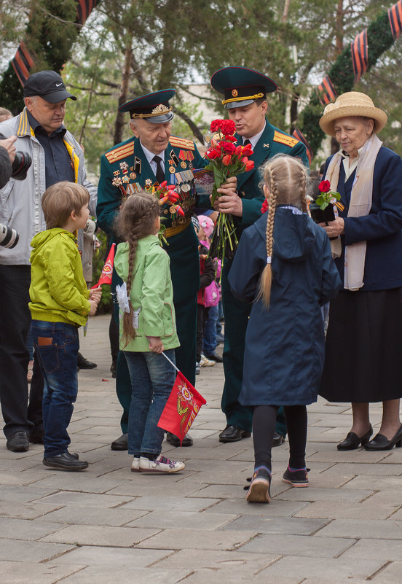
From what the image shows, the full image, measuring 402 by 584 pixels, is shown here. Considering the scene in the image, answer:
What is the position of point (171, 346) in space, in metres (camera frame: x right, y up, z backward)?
(-0.16, -0.30, -7.75)

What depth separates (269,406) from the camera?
6.87 m

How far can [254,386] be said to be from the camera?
6.89 meters

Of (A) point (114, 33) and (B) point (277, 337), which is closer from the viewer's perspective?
(B) point (277, 337)

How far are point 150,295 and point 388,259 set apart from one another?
5.33 feet

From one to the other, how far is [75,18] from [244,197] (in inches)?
407

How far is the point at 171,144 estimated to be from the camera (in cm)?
889

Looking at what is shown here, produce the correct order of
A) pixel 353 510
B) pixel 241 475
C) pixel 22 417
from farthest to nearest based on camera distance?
pixel 22 417, pixel 241 475, pixel 353 510

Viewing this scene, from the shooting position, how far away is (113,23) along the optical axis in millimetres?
20796

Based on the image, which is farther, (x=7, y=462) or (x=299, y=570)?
(x=7, y=462)

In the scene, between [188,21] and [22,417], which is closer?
[22,417]

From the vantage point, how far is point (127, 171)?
344 inches

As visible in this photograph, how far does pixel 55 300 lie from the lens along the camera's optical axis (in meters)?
7.85

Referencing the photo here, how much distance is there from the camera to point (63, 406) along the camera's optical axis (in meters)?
7.88

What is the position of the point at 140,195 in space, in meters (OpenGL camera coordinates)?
(-0.33, 0.52, -7.74)

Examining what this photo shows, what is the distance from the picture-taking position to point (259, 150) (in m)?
8.86

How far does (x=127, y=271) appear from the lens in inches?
306

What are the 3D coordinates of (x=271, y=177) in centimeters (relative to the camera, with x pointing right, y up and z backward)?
(34, 56, -697)

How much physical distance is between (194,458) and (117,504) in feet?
5.34

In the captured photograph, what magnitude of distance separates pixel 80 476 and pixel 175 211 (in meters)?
1.68

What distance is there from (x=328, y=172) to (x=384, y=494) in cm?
254

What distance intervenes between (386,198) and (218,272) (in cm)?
773

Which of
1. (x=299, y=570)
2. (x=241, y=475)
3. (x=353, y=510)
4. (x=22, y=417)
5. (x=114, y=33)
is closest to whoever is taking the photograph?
(x=299, y=570)
